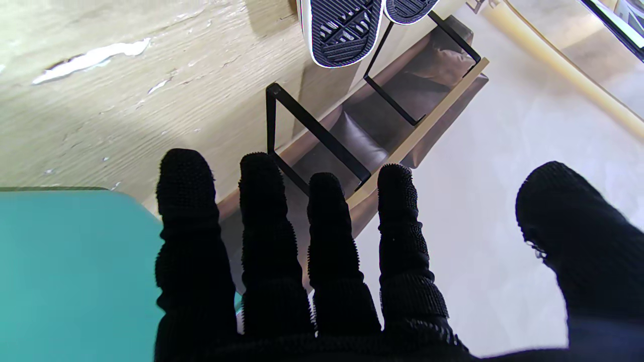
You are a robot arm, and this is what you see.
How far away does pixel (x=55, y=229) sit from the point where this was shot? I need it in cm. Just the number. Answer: 15.8
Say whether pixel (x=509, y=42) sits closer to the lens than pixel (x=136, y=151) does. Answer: no
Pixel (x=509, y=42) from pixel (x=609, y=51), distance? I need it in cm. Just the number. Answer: 30.3
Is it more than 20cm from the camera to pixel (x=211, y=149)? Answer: yes
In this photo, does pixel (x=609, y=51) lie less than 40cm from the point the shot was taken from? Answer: no
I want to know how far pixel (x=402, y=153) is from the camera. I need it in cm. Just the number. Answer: 32.5
